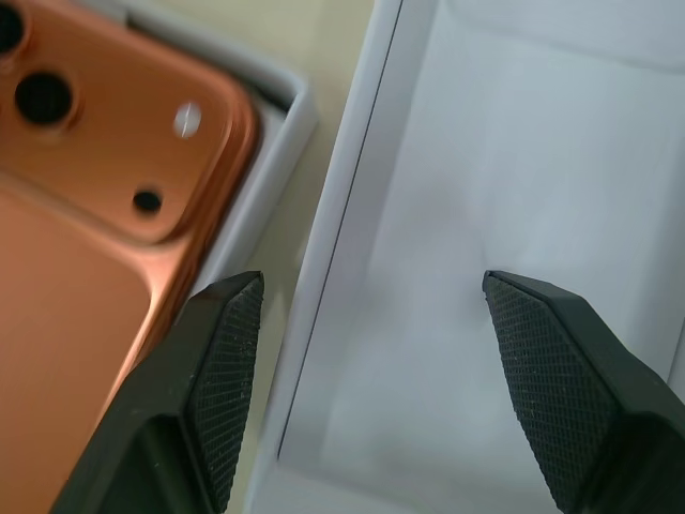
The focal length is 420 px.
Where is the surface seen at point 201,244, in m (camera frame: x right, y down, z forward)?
(-0.031, -0.003, 0.098)

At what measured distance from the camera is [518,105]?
0.112 m

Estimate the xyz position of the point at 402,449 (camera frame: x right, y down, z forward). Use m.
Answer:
(0.017, 0.048, 0.106)

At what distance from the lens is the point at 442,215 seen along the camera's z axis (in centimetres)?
11.1

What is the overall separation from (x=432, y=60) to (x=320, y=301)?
0.072 m

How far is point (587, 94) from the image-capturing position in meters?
0.110

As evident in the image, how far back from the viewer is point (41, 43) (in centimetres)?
9.7

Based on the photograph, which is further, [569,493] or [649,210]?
[649,210]

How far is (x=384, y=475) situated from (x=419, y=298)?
0.046 meters

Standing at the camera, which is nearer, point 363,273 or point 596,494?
point 596,494

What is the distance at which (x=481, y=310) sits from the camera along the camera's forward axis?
0.108 metres

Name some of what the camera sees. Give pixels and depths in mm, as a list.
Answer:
- all-white lid [482, 215]: 110 mm

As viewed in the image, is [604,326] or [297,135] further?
[297,135]

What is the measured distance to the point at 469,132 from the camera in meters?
0.112

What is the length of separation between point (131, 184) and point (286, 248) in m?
0.040

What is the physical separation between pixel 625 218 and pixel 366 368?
0.252 feet

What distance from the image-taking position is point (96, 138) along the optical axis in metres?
0.096

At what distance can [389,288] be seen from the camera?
0.363 feet
